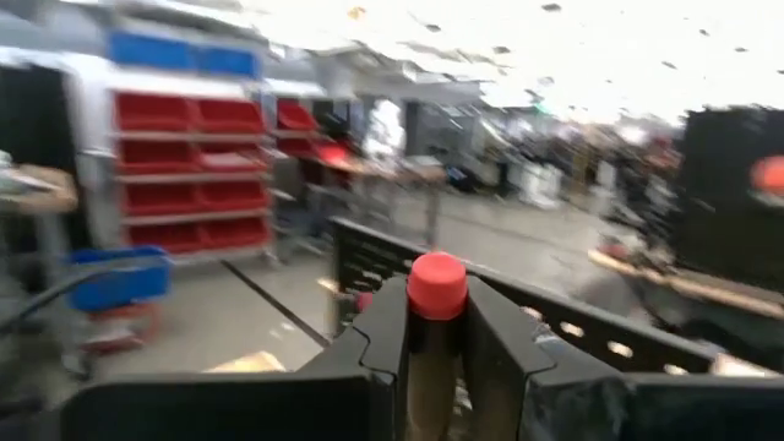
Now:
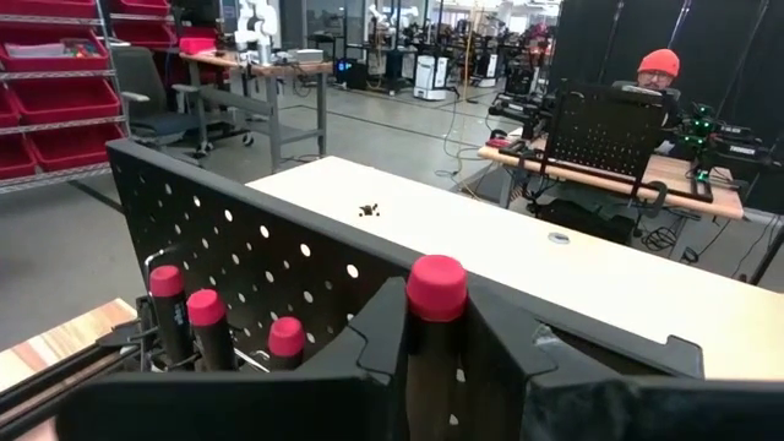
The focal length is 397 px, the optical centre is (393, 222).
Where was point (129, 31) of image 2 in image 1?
[284, 143]
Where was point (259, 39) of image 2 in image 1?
[385, 151]
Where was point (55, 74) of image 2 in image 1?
[230, 175]
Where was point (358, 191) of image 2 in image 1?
hidden
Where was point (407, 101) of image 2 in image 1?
[515, 207]
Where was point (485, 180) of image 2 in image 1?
[598, 288]
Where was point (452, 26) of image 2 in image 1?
[567, 140]
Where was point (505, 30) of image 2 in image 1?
[624, 143]
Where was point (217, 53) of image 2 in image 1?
[350, 161]
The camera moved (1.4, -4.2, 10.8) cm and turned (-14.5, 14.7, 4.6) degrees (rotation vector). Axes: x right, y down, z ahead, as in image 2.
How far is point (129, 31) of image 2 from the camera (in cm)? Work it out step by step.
Match in image 1: (284, 143)
Lens distortion: small
Corrected for the turn = (284, 143) rotated by (14.5, -14.7, -4.6) degrees = (134, 29)
Parallax in x = 134 - 129 = 5 px, too small to triangulate
Estimated depth ≈ 345.6 cm
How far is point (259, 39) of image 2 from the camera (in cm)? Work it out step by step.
Match in image 1: (385, 151)
Lens distortion: small
Corrected for the turn = (385, 151) rotated by (14.5, -14.7, -4.6) degrees = (264, 39)
Parallax in x = 264 - 259 = 5 px, too small to triangulate
Estimated depth ≈ 296.4 cm
